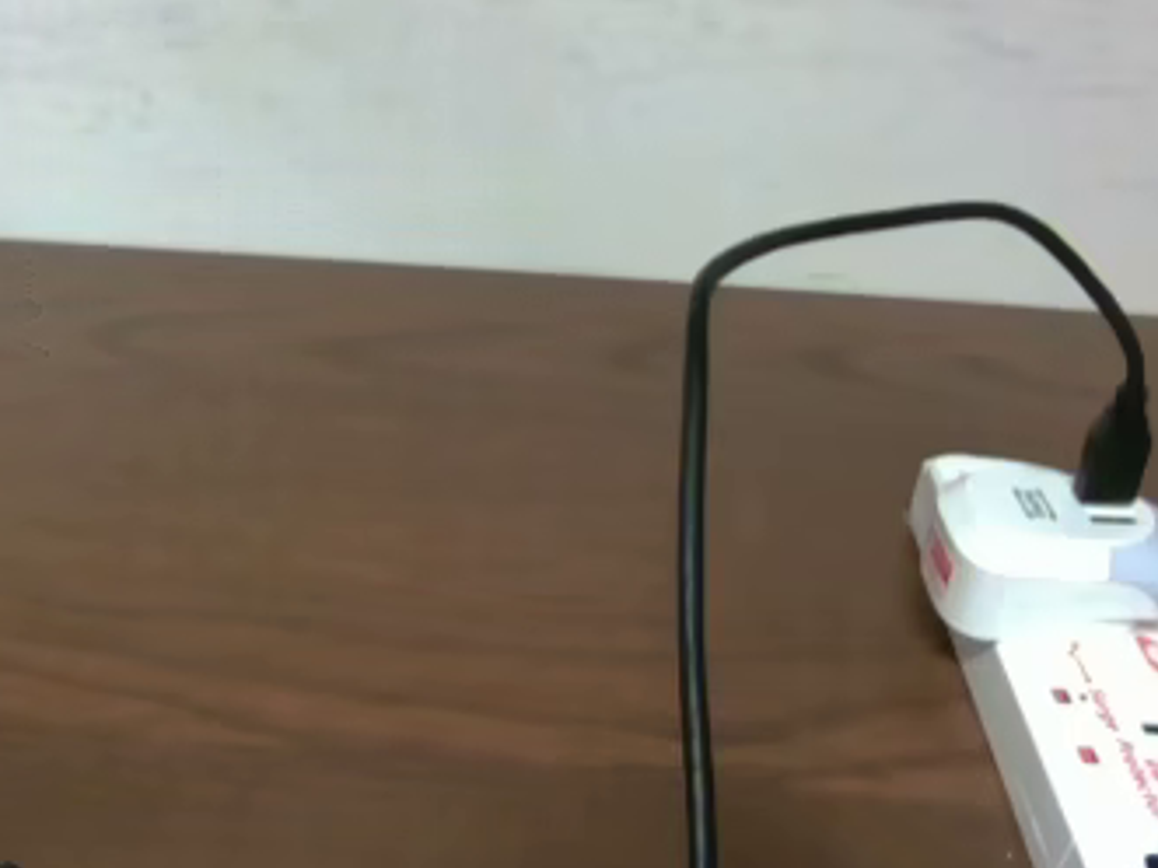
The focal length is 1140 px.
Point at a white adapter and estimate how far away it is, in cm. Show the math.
Pixel: (1040, 558)
Opposite edges: (1051, 470), (1051, 624)
Size in the image = 624 - 470 = 154 px
Real size ~ 4.6 cm
Depth = focal length * real size / size in the image = 1140 * 4.6 / 154 = 34.1 cm
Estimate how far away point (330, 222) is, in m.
0.605
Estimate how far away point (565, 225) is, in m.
0.597
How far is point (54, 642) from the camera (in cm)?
34.4
